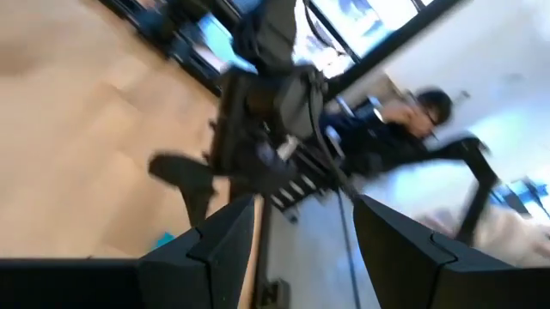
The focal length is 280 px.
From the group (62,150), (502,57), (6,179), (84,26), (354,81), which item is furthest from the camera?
(502,57)

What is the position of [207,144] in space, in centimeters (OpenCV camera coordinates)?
(-14.2, -2.6, 56.6)

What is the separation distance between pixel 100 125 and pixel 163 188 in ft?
0.426

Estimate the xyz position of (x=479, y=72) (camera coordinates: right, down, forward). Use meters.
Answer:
(1.942, -0.818, 2.652)

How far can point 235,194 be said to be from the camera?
1.272 ft

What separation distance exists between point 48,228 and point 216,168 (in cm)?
18.9

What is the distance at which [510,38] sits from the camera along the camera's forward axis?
2470 millimetres

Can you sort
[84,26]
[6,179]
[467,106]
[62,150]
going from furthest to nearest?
1. [467,106]
2. [84,26]
3. [62,150]
4. [6,179]

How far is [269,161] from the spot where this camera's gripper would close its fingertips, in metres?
0.204

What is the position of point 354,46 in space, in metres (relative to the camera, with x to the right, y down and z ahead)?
(0.927, -1.335, 3.341)

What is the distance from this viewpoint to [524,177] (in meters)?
2.852

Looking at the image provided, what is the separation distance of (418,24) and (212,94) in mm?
471

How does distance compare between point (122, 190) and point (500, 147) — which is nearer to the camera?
point (122, 190)

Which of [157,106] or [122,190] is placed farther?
[157,106]

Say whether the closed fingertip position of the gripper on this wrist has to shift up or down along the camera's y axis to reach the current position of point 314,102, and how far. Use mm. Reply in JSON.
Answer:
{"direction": "up", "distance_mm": 79}

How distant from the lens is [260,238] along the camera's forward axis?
0.529 m

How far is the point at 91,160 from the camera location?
1.217ft

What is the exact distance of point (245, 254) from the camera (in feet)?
0.296

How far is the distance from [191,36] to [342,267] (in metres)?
2.004

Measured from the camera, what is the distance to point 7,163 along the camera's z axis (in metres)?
0.301

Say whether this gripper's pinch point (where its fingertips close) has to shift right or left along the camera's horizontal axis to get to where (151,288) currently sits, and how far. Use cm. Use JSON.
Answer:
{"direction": "left", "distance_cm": 2.8}

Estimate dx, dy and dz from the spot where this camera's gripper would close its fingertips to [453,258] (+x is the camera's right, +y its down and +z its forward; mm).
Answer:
(28, 3, -50)

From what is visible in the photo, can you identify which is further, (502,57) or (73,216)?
(502,57)

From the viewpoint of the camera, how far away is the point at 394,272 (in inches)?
2.97

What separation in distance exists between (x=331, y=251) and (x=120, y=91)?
199.1 centimetres

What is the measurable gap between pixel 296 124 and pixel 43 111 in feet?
1.091

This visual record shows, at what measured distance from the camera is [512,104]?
266.9 centimetres
